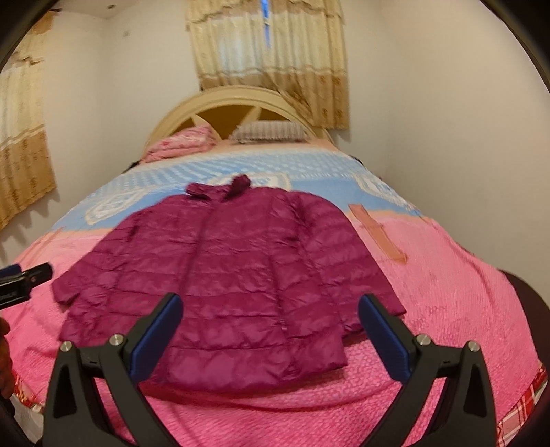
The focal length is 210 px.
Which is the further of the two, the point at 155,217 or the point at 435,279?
the point at 155,217

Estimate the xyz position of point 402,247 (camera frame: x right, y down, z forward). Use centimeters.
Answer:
(29.2, 2.7, 39.5)

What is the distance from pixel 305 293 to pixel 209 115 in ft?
6.518

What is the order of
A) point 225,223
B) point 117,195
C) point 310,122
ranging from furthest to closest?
point 310,122 > point 117,195 > point 225,223

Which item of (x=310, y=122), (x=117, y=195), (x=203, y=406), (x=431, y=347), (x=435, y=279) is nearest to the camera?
(x=431, y=347)

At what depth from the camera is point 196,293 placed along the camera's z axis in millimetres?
308

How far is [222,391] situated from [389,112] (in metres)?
2.342

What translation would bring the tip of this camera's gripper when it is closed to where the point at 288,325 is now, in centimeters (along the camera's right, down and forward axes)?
(2.5, 7.9, 12.1)

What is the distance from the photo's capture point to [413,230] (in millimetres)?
460

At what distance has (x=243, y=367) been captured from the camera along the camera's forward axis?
0.701 ft

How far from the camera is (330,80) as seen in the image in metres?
1.504

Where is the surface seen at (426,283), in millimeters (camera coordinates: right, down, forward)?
(285, 89, 297)

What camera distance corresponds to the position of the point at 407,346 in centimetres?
6.5

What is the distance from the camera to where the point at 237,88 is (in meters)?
1.598

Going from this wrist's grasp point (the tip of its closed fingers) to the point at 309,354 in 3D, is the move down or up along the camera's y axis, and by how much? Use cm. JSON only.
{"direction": "down", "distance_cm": 9.9}

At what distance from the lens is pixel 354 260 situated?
0.341m

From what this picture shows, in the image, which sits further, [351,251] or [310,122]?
[310,122]

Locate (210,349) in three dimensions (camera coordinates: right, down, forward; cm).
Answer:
(-7.4, 14.5, 23.1)

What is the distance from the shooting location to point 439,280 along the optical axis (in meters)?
0.300

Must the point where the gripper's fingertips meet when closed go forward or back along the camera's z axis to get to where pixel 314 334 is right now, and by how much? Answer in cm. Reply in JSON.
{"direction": "forward", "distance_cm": 9.9}

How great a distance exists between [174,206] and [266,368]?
0.497 meters

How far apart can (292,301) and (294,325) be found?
0.042 meters

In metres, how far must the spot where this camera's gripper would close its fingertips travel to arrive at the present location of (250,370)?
0.150

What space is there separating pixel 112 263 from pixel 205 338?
281mm

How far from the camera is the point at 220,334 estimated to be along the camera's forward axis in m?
0.247

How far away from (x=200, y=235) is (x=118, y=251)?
20.7 cm

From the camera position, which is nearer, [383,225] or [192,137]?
[383,225]
